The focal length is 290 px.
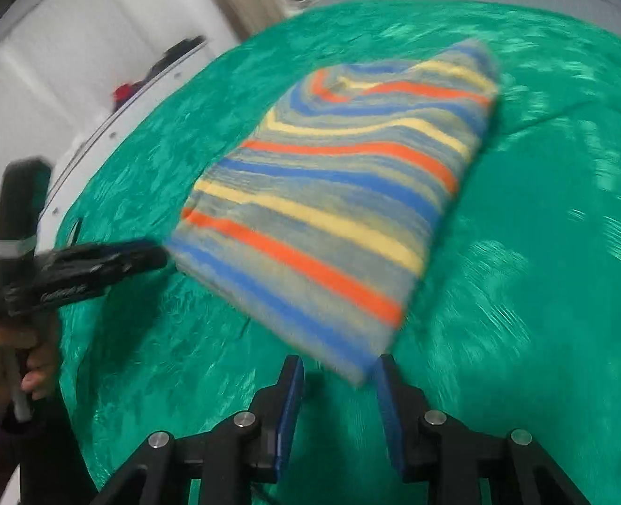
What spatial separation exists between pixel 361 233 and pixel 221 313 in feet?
0.29

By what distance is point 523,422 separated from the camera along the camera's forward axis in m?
0.07

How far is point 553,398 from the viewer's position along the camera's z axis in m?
0.07

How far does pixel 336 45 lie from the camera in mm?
366

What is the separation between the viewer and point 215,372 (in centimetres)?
13.7

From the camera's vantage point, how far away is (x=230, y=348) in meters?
0.14

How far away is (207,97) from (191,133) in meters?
0.15

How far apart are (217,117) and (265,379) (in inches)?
13.52

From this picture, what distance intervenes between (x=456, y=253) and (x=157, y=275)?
0.672 ft

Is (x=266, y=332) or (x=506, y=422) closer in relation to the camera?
(x=506, y=422)

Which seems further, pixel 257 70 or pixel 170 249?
pixel 257 70

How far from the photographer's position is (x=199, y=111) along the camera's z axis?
40.7 cm

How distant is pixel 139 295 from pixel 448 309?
0.716 ft

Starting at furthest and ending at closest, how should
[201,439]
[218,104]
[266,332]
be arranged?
[218,104] > [266,332] > [201,439]

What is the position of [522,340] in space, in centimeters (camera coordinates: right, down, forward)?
(8.3, 3.2, 8.7)

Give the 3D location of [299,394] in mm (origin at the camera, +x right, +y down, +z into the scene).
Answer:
(-5, 51, 95)

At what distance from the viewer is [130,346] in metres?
0.18

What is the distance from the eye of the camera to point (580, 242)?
93 millimetres

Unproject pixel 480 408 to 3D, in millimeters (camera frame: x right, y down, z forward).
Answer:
(62, 56, 81)

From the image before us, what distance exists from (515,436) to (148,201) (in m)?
0.36

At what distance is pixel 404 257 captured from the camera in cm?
11.6

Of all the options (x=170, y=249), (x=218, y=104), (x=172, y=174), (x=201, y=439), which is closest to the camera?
(x=201, y=439)

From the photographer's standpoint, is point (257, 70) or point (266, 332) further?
point (257, 70)
